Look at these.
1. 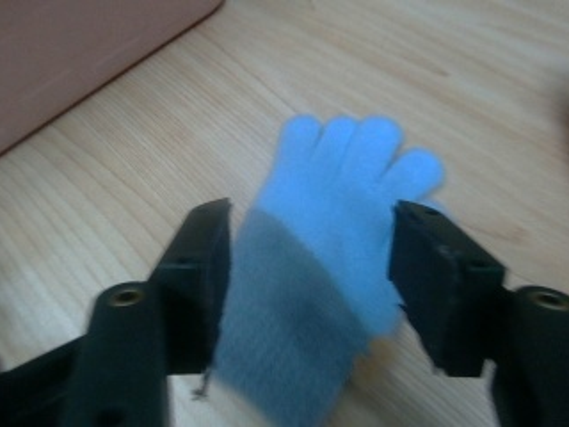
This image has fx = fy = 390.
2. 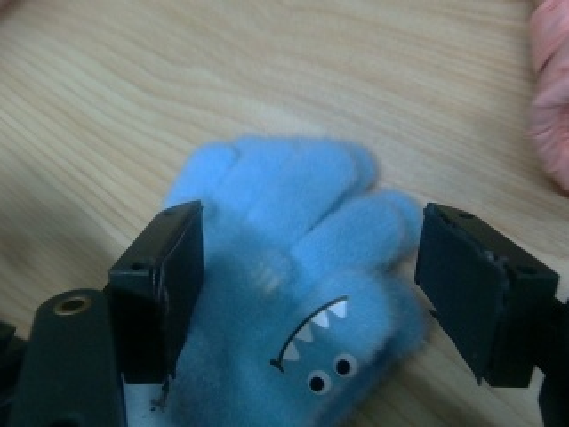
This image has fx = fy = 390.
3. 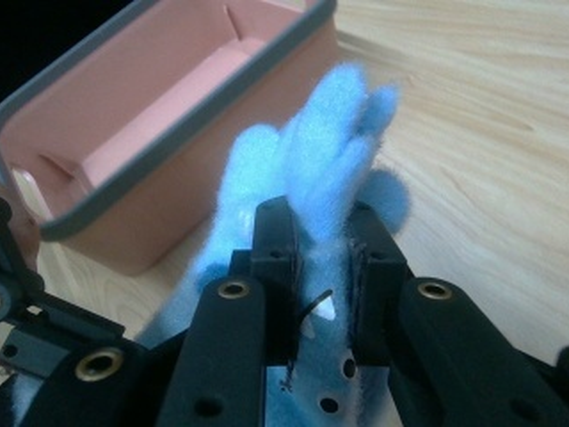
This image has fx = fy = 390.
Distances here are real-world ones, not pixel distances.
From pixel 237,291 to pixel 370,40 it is 0.344 m.
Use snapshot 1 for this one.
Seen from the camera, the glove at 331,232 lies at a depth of 0.153 m.
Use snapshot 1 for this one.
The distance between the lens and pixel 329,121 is 0.190 m.
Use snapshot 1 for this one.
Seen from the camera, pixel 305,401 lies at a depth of 0.134 m.
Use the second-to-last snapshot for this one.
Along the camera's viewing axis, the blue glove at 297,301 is 0.107 m out.
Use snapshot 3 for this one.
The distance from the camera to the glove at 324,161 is 0.082 m.
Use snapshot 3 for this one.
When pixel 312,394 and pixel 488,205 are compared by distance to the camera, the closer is pixel 312,394.
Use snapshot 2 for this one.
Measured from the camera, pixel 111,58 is 0.188 m away.
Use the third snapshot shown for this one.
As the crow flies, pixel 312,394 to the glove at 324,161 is 0.048 m.
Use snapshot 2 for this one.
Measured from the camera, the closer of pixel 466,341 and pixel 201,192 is pixel 466,341.
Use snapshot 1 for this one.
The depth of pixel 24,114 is 0.188 m.
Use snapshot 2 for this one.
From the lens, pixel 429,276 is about 0.090 m away.
